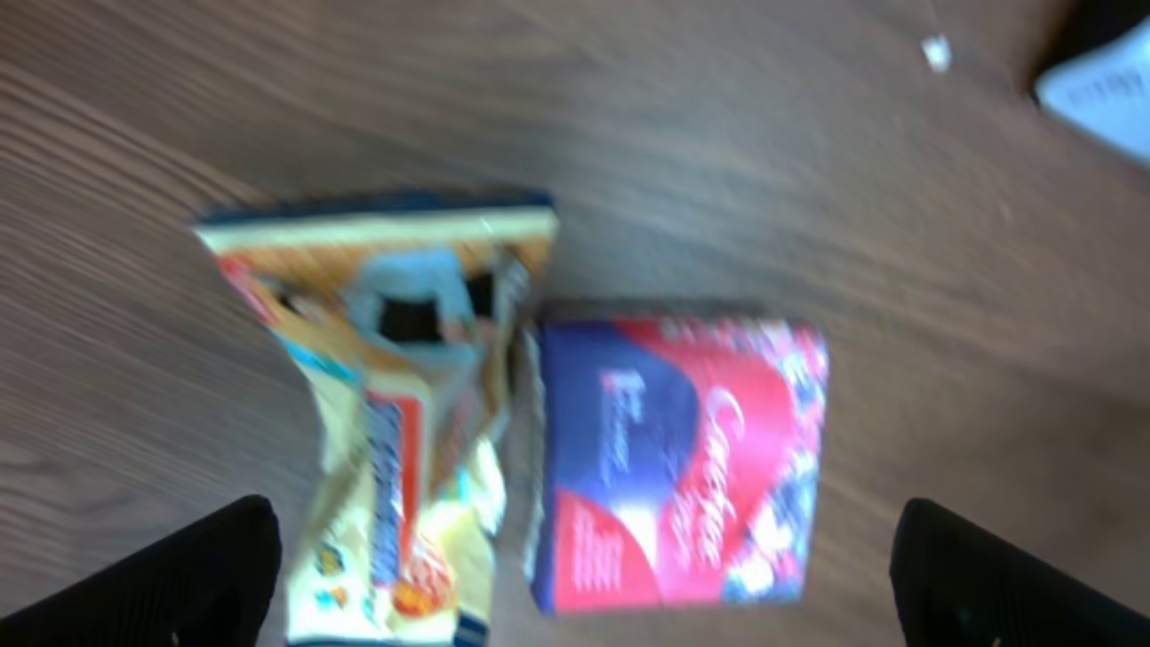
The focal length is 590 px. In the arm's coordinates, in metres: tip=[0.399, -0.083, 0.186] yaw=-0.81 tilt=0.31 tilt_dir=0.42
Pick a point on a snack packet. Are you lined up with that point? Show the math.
Snack packet: pixel (385, 279)
Spot straight below the gripper: (535, 345)
Offset right in the picture ~ -0.056 m
Offset up in the picture ~ 0.030 m
Picture right, in the arm's axes = (cos(yaw), sin(yaw)) = (cos(-0.81), sin(-0.81)) = (0.689, -0.724)
Picture up, in the arm's axes = (-sin(yaw), cos(yaw)) = (0.724, 0.689)
Move = offset right * picture right + offset up * picture up = -0.056 * (0.689, -0.724) + 0.030 * (0.724, 0.689) = (-0.017, 0.061) m
New position = tip + move = (0.399, -0.083) + (-0.017, 0.061) = (0.382, -0.022) m
Distance to move = sqrt((-0.017)**2 + 0.061**2) = 0.063 m
Lined up (within 0.02 m)? 0.063 >= 0.02, so no
